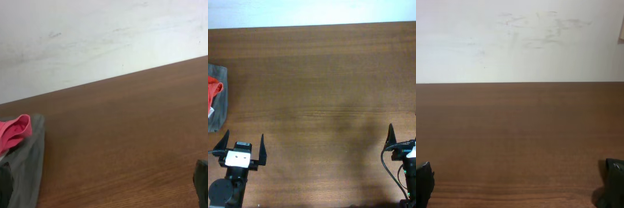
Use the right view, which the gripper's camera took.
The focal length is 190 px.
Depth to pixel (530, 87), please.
Approximately 59.2 cm.
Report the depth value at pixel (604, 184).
Approximately 28.4 cm.
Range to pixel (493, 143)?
Approximately 36.7 cm.
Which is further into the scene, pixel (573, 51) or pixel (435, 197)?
Pixel (573, 51).
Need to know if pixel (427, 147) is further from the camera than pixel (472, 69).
No.
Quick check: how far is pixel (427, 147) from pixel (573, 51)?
Approximately 48.9 cm.
